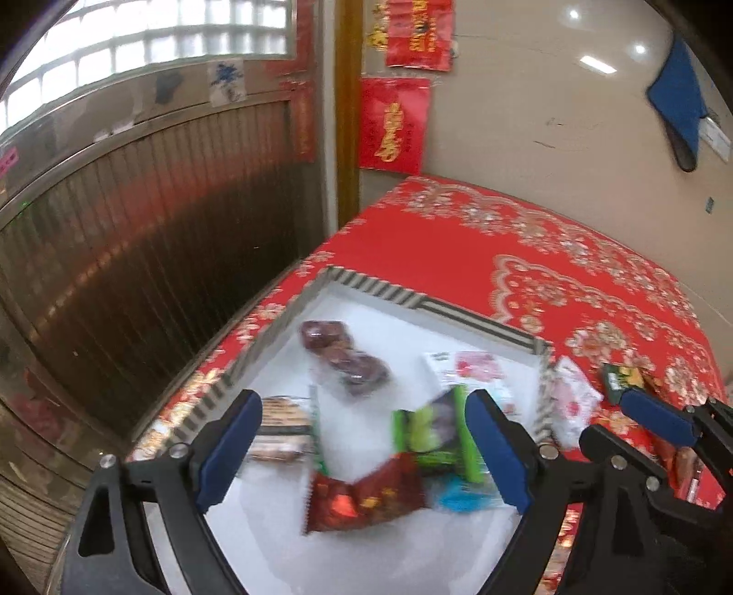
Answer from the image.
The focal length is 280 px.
Prompt: What depth would a depth sensor at the camera report for the surface at x=277, y=134?
Response: 462 millimetres.

Prompt: At what distance from the camera does the surface at x=480, y=223 appear?
Response: 441 millimetres.

Prompt: How much more depth does the surface at x=486, y=170 have than the surface at x=542, y=414?
Response: 399 millimetres.

Prompt: farther from camera: the surface at x=258, y=519 than the surface at x=495, y=111?
Response: No.

Prompt: Guess how far the surface at x=315, y=364 is from the lens.
Response: 204 millimetres.

